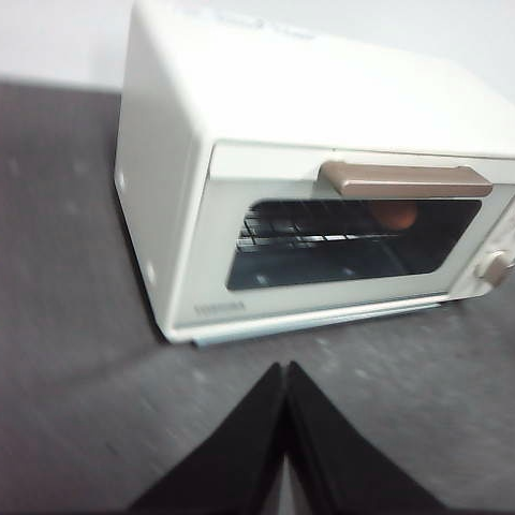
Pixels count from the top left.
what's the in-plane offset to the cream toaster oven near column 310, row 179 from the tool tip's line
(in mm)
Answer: 15 to the right, 8 up
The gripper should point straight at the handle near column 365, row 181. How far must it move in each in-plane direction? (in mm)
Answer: 48 to the right, 10 up
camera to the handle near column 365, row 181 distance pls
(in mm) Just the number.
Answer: 302
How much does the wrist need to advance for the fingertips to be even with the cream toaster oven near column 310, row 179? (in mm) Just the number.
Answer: 211
